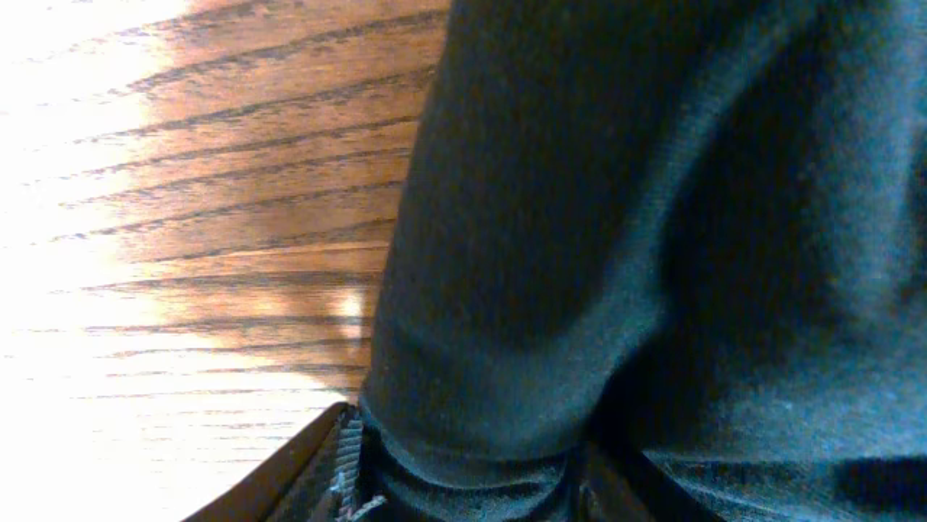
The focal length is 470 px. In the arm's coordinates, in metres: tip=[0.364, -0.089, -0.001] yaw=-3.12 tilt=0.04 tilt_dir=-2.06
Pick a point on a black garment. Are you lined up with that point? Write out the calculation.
Black garment: pixel (655, 284)
Where the gripper would land: (460, 429)
Offset right in the picture ~ 0.035 m
Offset up in the picture ~ 0.032 m
Picture right, in the arm's axes = (cos(yaw), sin(yaw)) = (cos(-3.12), sin(-3.12)) = (-1.000, -0.022)
Picture up, in the arm's axes = (-sin(yaw), cos(yaw)) = (0.022, -1.000)
Move = offset right * picture right + offset up * picture up = 0.035 * (-1.000, -0.022) + 0.032 * (0.022, -1.000) = (-0.034, -0.033) m
New position = tip + move = (0.364, -0.089) + (-0.034, -0.033) = (0.330, -0.122) m
Distance to move = sqrt((-0.034)**2 + (-0.033)**2) = 0.047 m
Lined up (within 0.02 m)? 0.047 >= 0.02, so no
